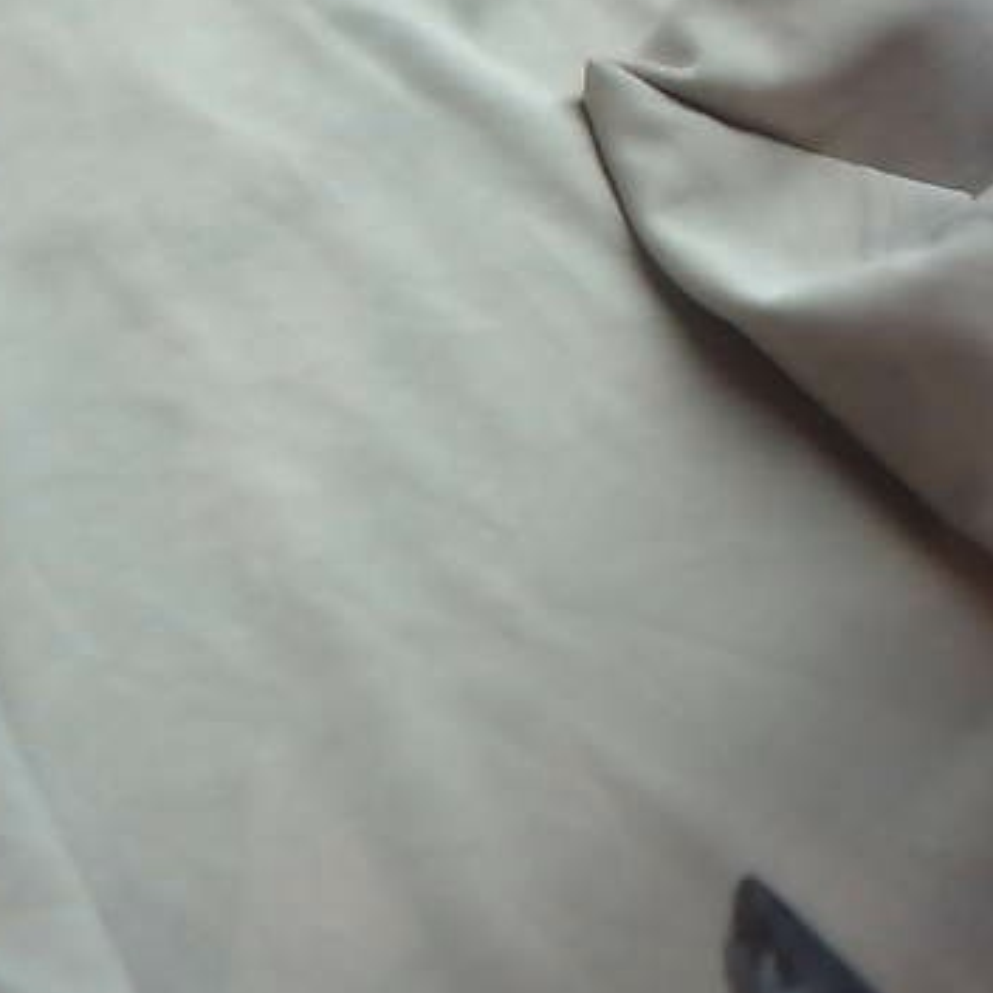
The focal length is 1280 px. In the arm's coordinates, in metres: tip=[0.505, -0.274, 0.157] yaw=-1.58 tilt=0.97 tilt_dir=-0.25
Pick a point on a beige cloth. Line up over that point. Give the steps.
Beige cloth: pixel (100, 483)
Going straight down, the gripper lands at: (46, 947)
Error right in the image ≈ 0.000 m
Error up in the image ≈ 0.066 m
Image right, in the arm's axes = (cos(yaw), sin(yaw)) = (cos(-1.58), sin(-1.58)) = (-0.009, -1.000)
Image up, in the arm's axes = (-sin(yaw), cos(yaw)) = (1.000, -0.009)
Move = error right · image right + error up · image up = 0.000 · (-0.009, -1.000) + 0.066 · (1.000, -0.009) = (0.066, -0.001) m
Target = tip + move = (0.505, -0.274) + (0.066, -0.001) = (0.571, -0.275) m
Length of the move = √(0.066² + (-0.001)²) = 0.066 m
Lined up before moving (within 0.02 m)? 0.066 ≥ 0.02, so no
